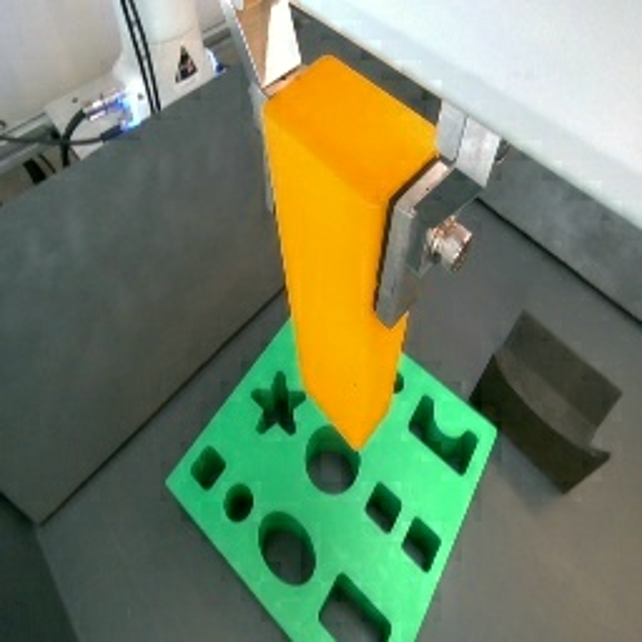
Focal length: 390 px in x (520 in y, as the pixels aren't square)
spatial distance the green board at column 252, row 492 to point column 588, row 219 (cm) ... 58
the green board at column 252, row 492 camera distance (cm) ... 36
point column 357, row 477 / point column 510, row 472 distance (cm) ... 18
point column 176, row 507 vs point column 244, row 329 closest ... point column 176, row 507
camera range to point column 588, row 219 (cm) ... 60
